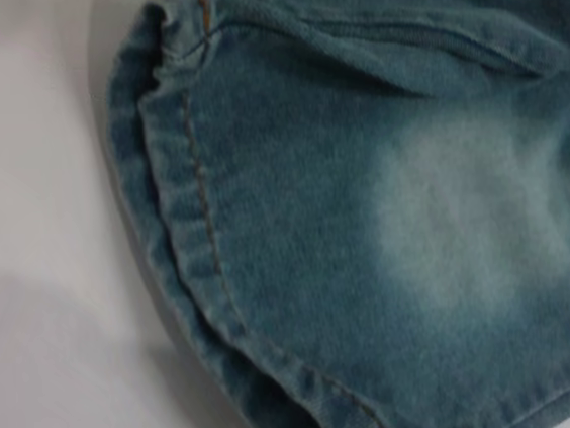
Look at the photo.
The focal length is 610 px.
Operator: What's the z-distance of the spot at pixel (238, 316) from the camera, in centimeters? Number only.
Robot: 18.4
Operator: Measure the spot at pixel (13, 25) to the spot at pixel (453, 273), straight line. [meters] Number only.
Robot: 0.183
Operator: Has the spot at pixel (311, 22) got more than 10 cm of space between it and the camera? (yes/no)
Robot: Yes
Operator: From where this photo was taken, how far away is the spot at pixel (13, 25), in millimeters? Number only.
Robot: 159
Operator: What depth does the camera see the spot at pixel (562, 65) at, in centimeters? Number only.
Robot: 26.8
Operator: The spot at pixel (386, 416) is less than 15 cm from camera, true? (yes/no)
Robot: No
